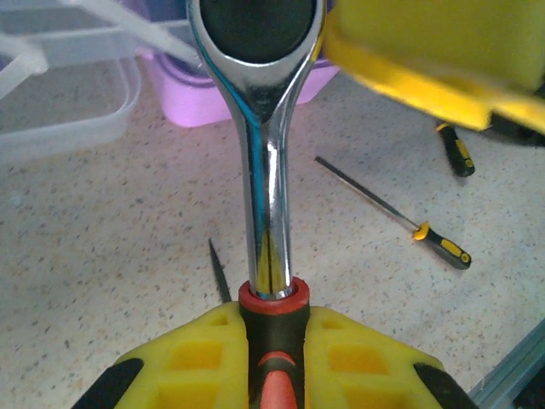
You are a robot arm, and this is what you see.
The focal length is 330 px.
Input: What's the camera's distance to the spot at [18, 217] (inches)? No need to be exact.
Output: approx. 8 in
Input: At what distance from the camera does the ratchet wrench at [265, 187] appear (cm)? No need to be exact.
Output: approx. 7 cm
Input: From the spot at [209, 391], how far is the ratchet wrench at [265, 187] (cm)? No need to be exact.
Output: approx. 4 cm
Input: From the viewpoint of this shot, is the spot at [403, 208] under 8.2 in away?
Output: nope
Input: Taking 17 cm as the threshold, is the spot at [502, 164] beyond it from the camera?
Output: yep
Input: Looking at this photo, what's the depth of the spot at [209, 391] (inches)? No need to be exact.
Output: approx. 2 in
